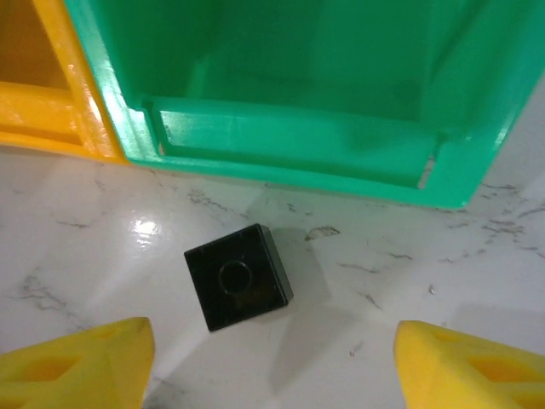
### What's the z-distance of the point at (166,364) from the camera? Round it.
From the viewpoint of this photo, the point at (166,364) is 15cm away.

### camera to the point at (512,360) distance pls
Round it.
From the lens, the point at (512,360) is about 7cm away.

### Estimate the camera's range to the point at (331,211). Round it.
The camera's distance to the point at (331,211) comes out to 14cm.

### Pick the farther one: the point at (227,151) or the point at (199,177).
Of the point at (227,151) and the point at (199,177), the one sitting further away is the point at (199,177).

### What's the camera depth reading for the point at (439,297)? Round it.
The depth of the point at (439,297) is 13cm.

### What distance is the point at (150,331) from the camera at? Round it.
Measured from the camera, the point at (150,331) is 9cm away.

